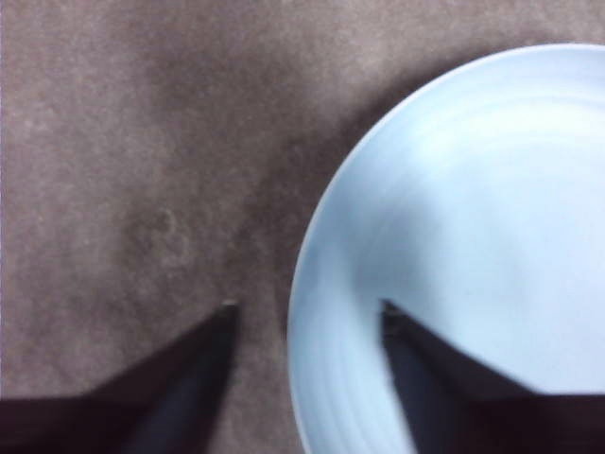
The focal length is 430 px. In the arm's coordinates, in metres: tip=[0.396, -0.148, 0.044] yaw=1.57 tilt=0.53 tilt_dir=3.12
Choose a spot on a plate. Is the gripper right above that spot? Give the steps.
Plate: at (463, 212)
Going straight down, the gripper lands at: (309, 313)
Gap right in the image ≈ 0.060 m
Gap up in the image ≈ 0.038 m
Image right, in the arm's axes = (cos(yaw), sin(yaw)) = (cos(1.57), sin(1.57)) = (0.001, 1.000)
Image up, in the arm's axes = (-sin(yaw), cos(yaw)) = (-1.000, 0.001)
Move = gap right * image right + gap up * image up = 0.060 * (0.001, 1.000) + 0.038 * (-1.000, 0.001) = (-0.038, 0.060) m
New position = tip + move = (0.396, -0.148) + (-0.038, 0.060) = (0.358, -0.088) m
Length of the move = sqrt((-0.038)^2 + 0.060^2) = 0.071 m
Lined up (within 0.02 m)? 0.071 >= 0.02, so no
